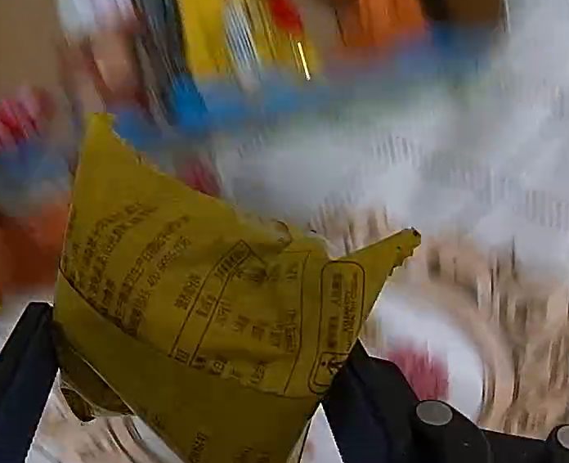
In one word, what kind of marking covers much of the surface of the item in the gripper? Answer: Text
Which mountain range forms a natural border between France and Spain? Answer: The Pyrenees form a natural border between France and Spain.
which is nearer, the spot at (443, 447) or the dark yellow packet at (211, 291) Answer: The spot at (443, 447)
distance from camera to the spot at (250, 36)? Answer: 25.8 centimeters
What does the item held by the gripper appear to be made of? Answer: Thin, flexible plastic film
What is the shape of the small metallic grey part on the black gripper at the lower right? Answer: Round, like a disc
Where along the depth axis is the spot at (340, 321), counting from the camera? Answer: 9.1 centimeters
